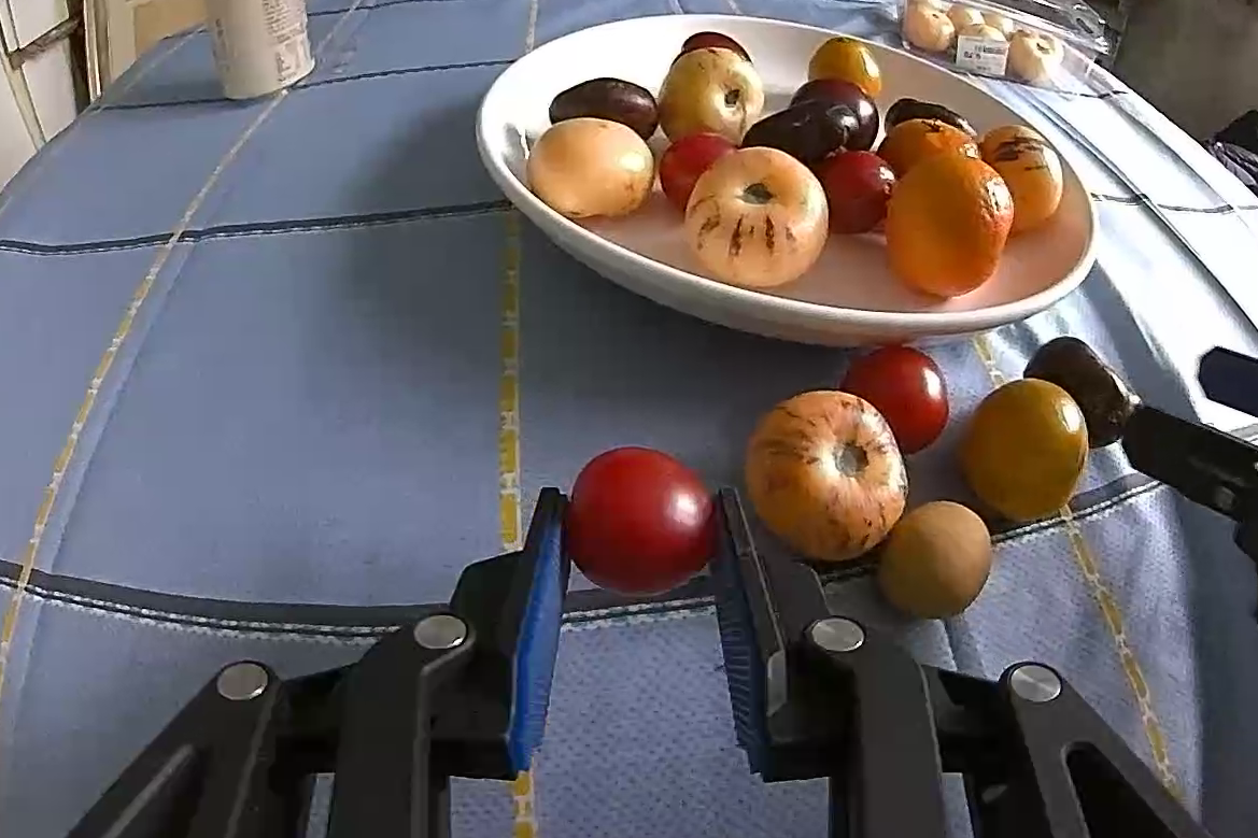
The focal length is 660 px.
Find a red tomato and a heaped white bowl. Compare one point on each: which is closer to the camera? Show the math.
Red tomato: pixel (639, 519), depth ≈ 10.8 cm
Heaped white bowl: pixel (849, 314), depth ≈ 16.3 cm
Depths: 10.8 < 16.3
Answer: red tomato
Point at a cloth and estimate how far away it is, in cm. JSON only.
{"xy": [239, 372], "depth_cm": 18.9}
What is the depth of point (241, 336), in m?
0.200
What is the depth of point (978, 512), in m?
0.164
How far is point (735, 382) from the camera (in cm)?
19.6
